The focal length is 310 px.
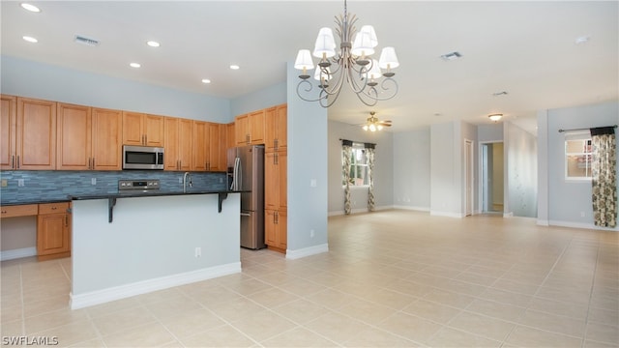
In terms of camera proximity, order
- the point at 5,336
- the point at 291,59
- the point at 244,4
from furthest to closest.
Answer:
the point at 291,59 → the point at 244,4 → the point at 5,336

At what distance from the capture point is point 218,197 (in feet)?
13.0

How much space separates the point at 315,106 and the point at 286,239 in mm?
2165

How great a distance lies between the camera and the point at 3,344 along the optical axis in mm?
2311

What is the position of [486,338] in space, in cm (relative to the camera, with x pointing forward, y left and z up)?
(242, -136, -127)

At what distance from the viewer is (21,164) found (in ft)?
15.0

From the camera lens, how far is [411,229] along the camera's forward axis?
733cm

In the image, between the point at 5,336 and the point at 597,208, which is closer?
the point at 5,336

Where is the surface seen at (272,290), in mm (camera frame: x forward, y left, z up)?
(3434, 408, -1277)

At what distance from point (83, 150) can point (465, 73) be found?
21.1ft

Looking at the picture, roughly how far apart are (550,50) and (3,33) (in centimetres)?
705

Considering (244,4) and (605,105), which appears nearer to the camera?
(244,4)

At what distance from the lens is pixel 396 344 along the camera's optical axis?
2334 millimetres

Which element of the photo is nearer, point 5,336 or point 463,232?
point 5,336

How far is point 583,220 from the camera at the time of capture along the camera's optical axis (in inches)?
294

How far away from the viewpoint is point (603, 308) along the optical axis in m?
2.97

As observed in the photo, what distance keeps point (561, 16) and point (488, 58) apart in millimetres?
1194

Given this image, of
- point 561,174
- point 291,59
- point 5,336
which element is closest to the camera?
point 5,336

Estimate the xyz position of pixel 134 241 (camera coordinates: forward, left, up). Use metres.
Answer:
(3.35, 1.87, -0.72)

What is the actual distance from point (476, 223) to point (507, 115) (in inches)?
124

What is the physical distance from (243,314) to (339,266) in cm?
184

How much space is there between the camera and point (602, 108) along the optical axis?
731 cm

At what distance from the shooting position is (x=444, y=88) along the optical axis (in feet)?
20.1
